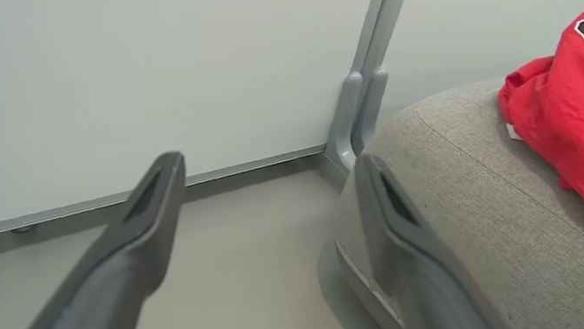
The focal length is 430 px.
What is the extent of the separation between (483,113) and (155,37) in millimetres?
402

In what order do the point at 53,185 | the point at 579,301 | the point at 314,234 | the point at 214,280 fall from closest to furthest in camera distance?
the point at 579,301 < the point at 53,185 < the point at 214,280 < the point at 314,234

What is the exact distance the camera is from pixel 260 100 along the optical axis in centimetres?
69.6

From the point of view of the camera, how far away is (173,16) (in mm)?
523

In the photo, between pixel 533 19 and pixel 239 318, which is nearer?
pixel 239 318

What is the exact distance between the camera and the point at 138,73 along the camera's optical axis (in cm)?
54.1

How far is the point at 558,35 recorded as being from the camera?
117.7 centimetres

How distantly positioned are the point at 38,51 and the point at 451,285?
513 mm

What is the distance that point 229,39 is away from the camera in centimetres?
59.3

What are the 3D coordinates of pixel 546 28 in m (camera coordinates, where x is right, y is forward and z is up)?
(0.658, 1.116, 0.353)

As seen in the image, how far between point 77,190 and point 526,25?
3.476ft

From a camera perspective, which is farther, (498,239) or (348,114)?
(348,114)

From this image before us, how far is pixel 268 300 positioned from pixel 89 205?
30.6cm

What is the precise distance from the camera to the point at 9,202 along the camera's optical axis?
54.2cm

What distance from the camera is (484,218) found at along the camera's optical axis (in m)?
0.42

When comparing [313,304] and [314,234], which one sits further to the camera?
[314,234]

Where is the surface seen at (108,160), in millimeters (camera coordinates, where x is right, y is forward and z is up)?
(-263, 595, 6)

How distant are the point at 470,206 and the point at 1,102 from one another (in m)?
0.52

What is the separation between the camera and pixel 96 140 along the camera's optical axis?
564mm

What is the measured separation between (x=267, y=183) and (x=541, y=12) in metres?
0.80

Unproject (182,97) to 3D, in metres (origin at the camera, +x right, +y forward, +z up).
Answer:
(-0.158, 0.605, 0.099)

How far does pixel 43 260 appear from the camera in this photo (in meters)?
0.61

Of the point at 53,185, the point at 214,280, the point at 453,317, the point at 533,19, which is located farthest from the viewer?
the point at 533,19
